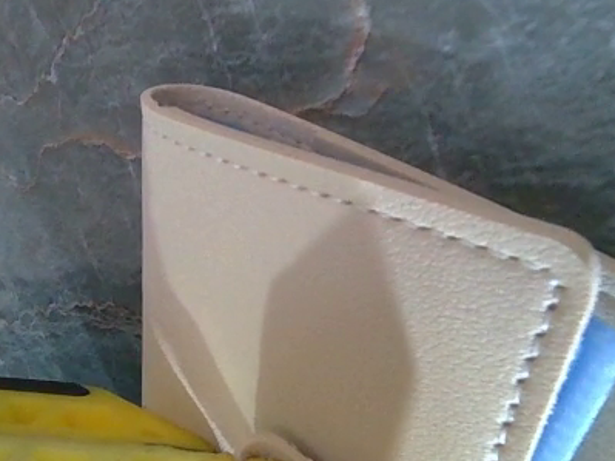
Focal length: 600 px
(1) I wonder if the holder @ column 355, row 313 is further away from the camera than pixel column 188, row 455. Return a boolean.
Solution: false
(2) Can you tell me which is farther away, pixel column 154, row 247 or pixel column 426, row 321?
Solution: Pixel column 154, row 247, by depth.
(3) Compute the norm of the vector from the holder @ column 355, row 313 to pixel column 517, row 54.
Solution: Approximately 3.5 cm.
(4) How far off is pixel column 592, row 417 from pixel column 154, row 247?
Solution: That's roughly 6.5 cm.
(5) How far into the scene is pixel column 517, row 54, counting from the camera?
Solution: 7.1 cm from the camera.
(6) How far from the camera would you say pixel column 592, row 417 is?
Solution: I'd estimate 6.9 cm.
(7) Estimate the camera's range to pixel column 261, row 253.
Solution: 7.9 cm from the camera.
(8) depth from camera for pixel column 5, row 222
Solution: The camera is 16.9 cm from pixel column 5, row 222.
